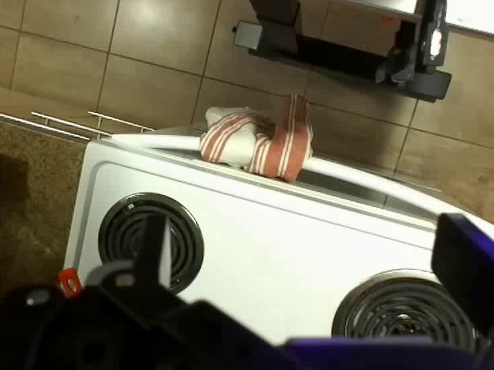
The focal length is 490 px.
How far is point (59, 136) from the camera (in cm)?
88.4
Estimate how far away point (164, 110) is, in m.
1.704
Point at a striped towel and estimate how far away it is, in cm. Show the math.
Pixel: (247, 142)
Edge pixels: (201, 152), (312, 135)
Apparent span = √((312 − 201)² + (152 − 135)²) = 112 px
Actual span ≈ 20.1 cm
Distance from the camera = focal length × actual span / apparent span = 490 × 20.1 / 112 = 87.9 cm
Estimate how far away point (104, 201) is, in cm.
84.0
